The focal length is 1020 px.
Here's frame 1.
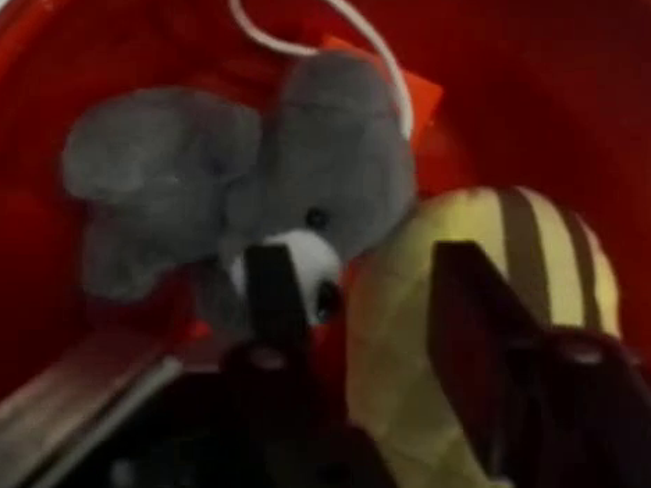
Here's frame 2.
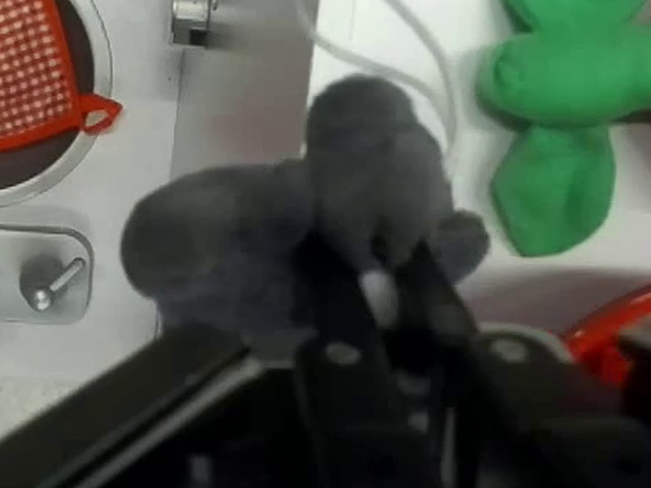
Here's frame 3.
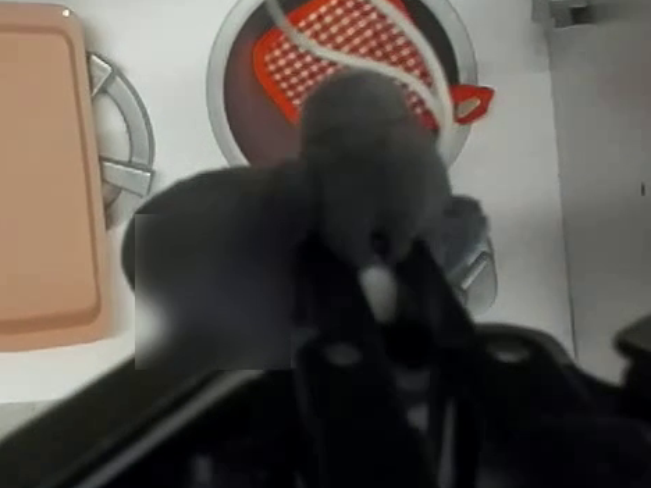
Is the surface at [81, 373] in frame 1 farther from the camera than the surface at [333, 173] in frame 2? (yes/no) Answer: No.
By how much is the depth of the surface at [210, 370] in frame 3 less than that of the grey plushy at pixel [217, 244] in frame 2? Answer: 4.0 cm.
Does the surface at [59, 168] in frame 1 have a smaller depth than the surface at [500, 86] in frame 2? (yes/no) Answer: Yes.
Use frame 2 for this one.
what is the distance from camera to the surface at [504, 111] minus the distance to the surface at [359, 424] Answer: 14.7 cm.
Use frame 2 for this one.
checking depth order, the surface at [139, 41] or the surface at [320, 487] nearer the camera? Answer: The surface at [320, 487].
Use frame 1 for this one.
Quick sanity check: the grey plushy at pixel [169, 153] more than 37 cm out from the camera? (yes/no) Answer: No.
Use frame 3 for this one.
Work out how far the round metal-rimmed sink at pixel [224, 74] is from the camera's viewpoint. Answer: 63.3 cm.
